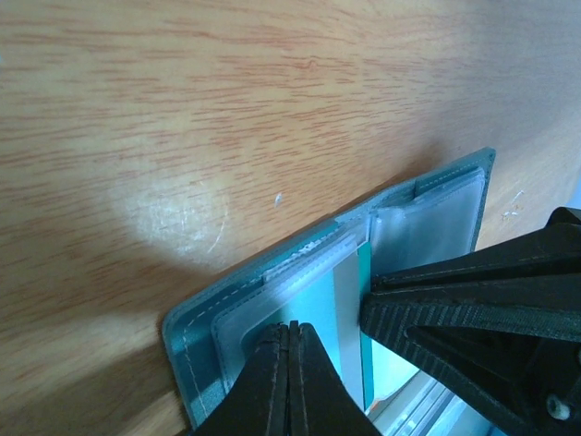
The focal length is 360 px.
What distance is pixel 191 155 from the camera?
0.071 meters

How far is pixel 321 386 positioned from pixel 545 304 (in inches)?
2.94

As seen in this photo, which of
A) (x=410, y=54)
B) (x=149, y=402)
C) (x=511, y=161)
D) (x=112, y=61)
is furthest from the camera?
(x=511, y=161)

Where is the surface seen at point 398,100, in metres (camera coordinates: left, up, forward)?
(-0.036, 0.039, 0.119)

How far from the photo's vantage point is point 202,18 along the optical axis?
6.4 centimetres

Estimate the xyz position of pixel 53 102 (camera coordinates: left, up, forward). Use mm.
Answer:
(35, 17, 52)

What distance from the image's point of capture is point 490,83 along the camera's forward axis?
0.566ft

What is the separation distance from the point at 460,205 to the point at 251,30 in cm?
12.0

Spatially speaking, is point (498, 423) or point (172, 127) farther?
point (498, 423)

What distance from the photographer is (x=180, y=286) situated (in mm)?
79

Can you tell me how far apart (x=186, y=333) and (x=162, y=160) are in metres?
0.039

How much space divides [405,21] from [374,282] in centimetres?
8.4

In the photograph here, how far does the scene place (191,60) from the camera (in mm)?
65

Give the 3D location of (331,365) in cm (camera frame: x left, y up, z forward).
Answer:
(-0.8, -2.9, 7.0)

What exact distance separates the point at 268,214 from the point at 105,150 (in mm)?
42

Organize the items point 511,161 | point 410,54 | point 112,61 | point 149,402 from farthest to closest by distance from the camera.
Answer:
point 511,161 > point 410,54 > point 149,402 > point 112,61

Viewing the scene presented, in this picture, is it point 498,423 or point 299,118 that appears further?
point 498,423

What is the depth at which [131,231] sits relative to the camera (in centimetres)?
6.7

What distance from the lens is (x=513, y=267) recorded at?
0.120 meters

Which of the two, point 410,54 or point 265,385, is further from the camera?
point 410,54

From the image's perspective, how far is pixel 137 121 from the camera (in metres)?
0.062

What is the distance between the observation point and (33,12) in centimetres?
4.8
